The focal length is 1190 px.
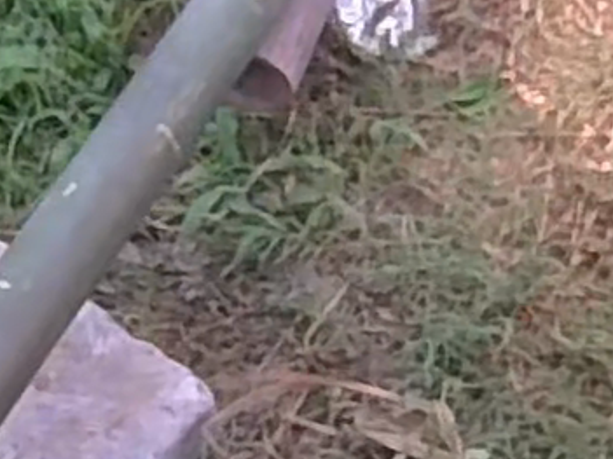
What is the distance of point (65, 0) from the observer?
104.6 centimetres

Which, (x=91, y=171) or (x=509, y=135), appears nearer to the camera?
(x=91, y=171)

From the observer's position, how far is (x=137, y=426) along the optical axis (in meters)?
0.773

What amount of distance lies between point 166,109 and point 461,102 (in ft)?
0.933

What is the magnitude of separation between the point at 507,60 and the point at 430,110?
0.232 feet

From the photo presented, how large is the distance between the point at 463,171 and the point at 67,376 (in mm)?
336

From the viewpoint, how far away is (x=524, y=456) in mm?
834

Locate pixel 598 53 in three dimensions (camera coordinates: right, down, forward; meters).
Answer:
(0.222, -0.134, 0.928)

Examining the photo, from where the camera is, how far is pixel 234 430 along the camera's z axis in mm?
870

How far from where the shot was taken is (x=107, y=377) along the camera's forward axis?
0.796m

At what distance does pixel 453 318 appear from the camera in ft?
2.843

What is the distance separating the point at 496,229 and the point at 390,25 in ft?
0.651

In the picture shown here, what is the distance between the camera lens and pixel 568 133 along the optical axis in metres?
0.904

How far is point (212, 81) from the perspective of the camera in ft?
2.542

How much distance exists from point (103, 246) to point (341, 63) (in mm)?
327

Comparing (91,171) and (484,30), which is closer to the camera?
(91,171)

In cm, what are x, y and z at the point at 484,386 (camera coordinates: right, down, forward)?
(12.8, 11.3, 85.4)

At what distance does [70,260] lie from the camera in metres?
0.698

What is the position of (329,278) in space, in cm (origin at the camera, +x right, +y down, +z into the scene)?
(1.7, 3.8, 91.0)

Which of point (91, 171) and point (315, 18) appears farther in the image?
point (315, 18)

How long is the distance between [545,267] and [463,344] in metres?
0.082
